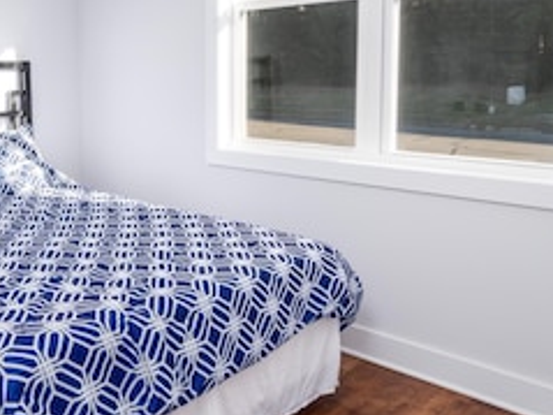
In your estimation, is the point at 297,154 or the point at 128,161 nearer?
the point at 297,154

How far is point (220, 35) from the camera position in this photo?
3288mm

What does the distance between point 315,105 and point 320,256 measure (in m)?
0.95

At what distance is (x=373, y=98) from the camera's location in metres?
2.98

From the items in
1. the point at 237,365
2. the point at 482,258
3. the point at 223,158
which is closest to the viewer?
the point at 237,365

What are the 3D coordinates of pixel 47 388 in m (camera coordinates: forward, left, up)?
(1.53, 0.55, -0.43)

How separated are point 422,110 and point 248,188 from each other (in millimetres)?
879

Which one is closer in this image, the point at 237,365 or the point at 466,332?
the point at 237,365

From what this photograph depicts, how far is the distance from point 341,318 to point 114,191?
1.85m

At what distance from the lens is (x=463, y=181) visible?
2738mm

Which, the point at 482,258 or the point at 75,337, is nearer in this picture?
the point at 75,337

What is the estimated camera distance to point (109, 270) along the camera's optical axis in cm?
204

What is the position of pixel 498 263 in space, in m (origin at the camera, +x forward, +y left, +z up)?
(2.74, -0.76, -0.19)

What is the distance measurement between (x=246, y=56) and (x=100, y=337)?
81.0 inches

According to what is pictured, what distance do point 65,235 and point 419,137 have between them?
1.51 meters

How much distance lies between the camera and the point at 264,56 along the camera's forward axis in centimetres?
332

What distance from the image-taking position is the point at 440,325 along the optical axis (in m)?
2.90

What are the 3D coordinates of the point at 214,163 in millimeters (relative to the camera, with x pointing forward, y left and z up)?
(3414, 336, 230)

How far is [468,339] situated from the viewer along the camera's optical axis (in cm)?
285

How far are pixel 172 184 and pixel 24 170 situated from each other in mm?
865

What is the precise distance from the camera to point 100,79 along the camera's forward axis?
3829 millimetres

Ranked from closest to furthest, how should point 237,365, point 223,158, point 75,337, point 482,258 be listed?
point 75,337 < point 237,365 < point 482,258 < point 223,158

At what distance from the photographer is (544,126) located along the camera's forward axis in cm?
267
